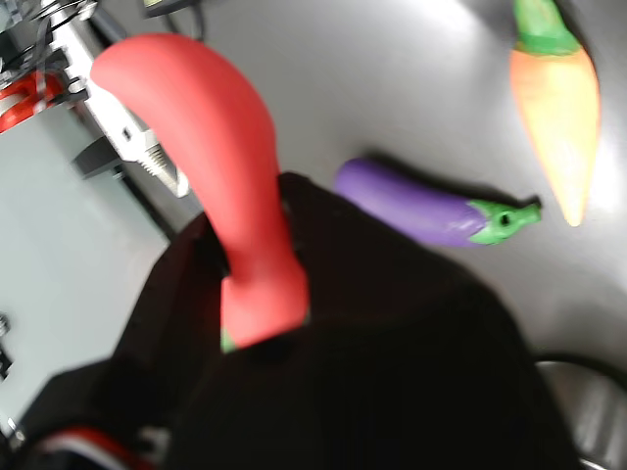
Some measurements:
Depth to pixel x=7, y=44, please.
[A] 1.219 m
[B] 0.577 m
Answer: B
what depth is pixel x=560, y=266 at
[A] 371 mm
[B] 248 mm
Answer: B
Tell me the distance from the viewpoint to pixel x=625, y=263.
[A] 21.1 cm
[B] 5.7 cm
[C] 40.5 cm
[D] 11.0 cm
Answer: A
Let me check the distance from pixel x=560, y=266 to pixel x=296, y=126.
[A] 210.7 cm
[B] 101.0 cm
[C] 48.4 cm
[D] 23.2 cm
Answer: D
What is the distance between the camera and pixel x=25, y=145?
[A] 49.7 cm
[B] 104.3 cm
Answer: A
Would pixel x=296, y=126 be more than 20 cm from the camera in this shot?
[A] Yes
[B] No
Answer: A
